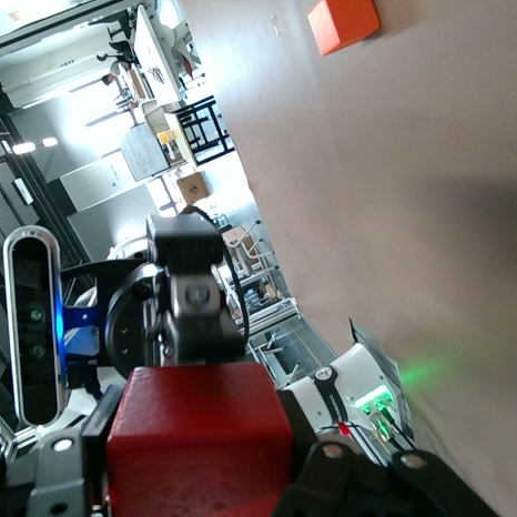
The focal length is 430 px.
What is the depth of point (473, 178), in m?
0.404
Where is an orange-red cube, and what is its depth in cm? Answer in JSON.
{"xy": [342, 18], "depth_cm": 43.0}
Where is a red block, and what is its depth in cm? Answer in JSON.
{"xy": [198, 429], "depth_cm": 12.0}
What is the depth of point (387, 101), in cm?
48.3
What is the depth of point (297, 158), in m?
0.856
